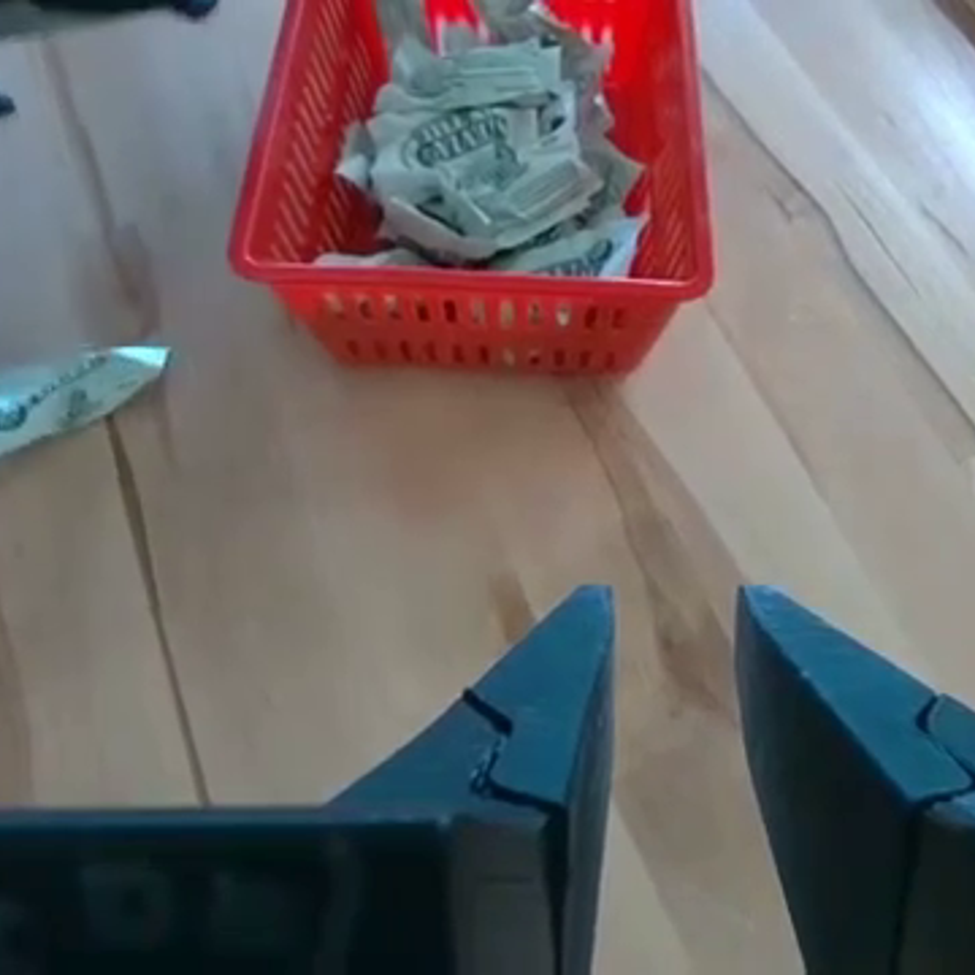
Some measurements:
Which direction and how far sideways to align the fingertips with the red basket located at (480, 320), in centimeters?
About 4.4 centimeters to the left, I think.

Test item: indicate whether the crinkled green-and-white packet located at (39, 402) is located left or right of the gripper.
That's left.

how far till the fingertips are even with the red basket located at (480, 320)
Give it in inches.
Around 5.1 inches to go.

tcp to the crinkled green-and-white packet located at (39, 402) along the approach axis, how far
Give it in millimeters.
Something like 132 millimeters.

